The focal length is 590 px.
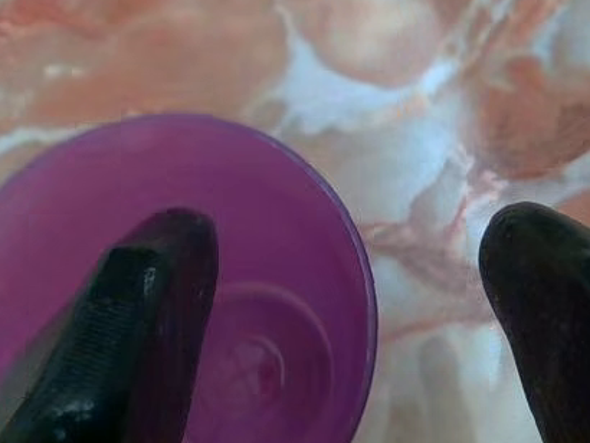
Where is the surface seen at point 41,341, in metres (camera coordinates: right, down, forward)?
(-0.029, 0.014, 0.068)

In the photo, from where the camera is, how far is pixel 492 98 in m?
0.193

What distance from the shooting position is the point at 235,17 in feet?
0.732

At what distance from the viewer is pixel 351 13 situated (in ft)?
0.709

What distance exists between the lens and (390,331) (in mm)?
167

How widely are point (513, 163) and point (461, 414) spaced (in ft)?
0.259

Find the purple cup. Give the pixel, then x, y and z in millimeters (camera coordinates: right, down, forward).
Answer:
(259, 367), at (-10, 42, 170)

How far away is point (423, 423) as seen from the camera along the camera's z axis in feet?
0.514

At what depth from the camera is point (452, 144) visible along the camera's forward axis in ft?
0.620

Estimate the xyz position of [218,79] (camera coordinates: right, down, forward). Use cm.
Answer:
(-2.8, -5.2, 21.2)

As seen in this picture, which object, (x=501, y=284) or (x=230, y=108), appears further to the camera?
(x=230, y=108)

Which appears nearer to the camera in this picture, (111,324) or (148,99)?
(111,324)

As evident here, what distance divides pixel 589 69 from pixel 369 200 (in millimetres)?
89

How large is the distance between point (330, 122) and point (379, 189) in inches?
1.20

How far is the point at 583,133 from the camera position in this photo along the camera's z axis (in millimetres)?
184

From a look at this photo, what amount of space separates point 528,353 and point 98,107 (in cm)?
18.0

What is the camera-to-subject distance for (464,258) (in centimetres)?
17.3

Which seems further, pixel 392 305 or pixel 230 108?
pixel 230 108
